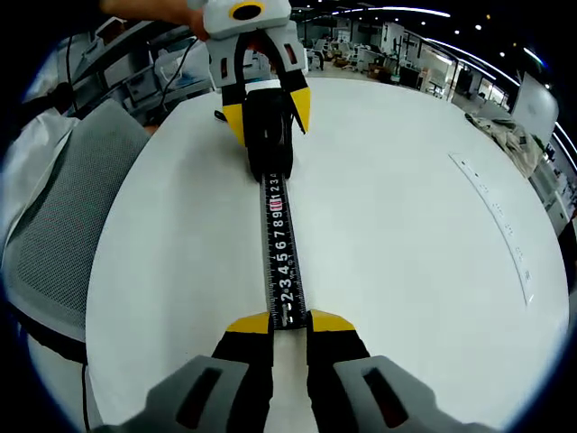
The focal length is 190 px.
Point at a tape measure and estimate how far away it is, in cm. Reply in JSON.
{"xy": [287, 307], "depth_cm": 11.5}
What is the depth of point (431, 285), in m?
0.128
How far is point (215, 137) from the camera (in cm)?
26.5
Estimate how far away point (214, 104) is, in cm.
37.1
